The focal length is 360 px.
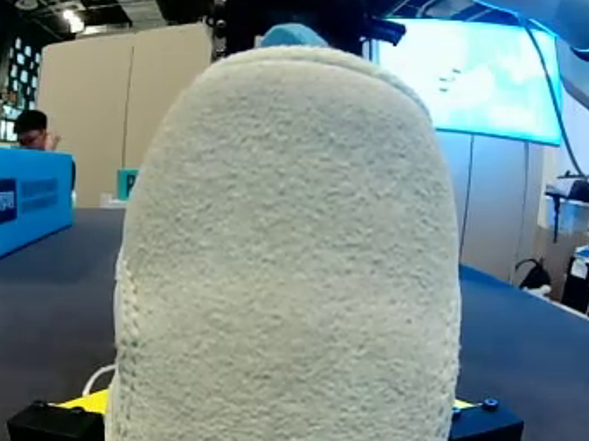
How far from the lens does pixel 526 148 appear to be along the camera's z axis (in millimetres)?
1677

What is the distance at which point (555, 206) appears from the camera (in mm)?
2375

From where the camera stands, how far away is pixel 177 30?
6.993 ft

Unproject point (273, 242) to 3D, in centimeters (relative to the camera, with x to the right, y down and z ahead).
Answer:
(-0.3, 0.3, 5.3)

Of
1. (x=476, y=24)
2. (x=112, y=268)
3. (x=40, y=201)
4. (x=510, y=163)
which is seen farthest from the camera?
(x=510, y=163)

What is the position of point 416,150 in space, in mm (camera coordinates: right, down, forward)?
(21, -12, 60)

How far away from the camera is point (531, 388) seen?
171 mm

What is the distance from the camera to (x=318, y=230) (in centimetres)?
5.4

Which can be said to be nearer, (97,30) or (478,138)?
(478,138)

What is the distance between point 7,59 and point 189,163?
640.6 cm

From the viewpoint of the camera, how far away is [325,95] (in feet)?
0.19

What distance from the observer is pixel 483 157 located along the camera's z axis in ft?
7.68

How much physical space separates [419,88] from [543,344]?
184.4cm

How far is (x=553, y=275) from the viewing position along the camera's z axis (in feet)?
7.70

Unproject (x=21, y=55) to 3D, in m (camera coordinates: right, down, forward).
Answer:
(-4.275, -2.776, 4.153)

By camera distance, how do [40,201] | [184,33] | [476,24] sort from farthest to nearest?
1. [184,33]
2. [476,24]
3. [40,201]

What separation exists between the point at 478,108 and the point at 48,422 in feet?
6.67

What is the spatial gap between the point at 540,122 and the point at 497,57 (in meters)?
0.41

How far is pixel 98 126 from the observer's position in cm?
220.7

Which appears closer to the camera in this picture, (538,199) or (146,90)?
(146,90)

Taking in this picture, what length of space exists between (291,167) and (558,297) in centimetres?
290.3

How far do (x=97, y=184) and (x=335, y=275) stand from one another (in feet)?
8.58
